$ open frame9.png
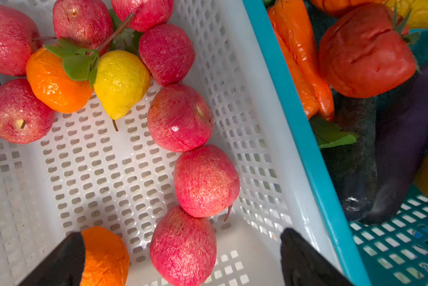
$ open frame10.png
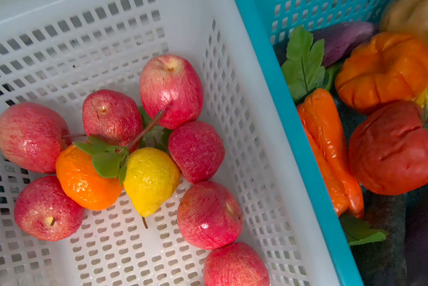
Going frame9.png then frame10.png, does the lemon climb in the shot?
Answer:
no
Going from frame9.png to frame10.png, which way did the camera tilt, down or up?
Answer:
up
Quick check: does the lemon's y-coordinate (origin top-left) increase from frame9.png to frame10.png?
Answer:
yes
